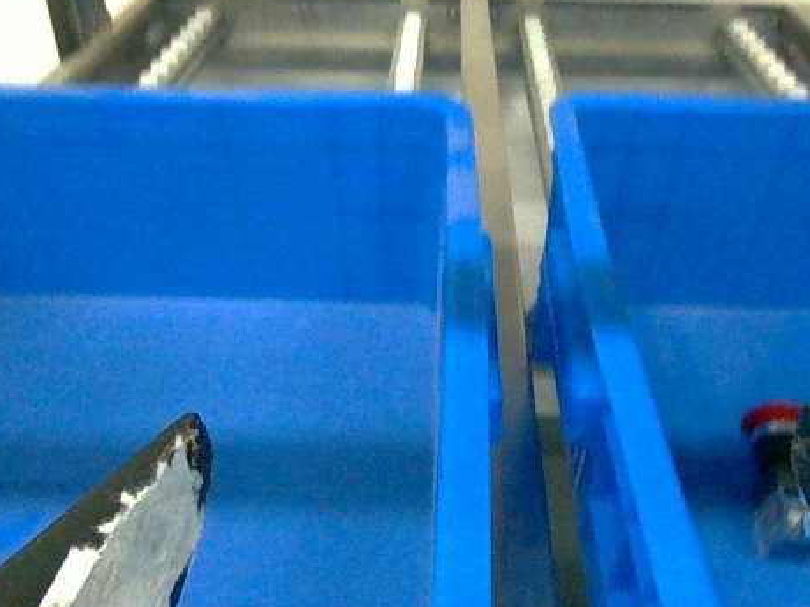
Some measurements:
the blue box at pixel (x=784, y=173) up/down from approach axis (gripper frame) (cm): down 9.1
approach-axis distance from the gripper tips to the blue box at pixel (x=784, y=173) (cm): 32.2
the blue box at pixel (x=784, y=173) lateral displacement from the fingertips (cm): right 19.2
